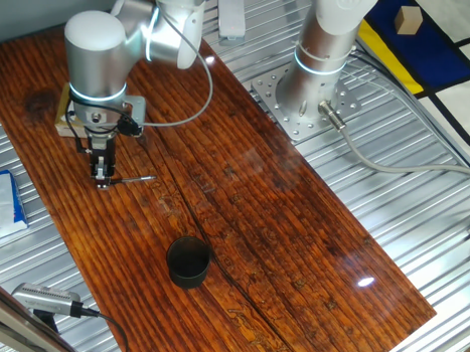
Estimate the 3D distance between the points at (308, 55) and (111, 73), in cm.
48.9
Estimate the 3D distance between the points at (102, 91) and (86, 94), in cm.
3.1
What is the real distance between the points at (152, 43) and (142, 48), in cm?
2.0
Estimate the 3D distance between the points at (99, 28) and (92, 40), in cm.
2.3
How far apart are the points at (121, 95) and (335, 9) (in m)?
0.45
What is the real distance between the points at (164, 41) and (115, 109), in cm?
15.2
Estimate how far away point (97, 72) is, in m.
0.77
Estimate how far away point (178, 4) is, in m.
0.80
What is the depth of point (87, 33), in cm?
71.2
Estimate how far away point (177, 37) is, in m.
0.82
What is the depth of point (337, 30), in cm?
96.2
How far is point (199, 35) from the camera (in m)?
0.84
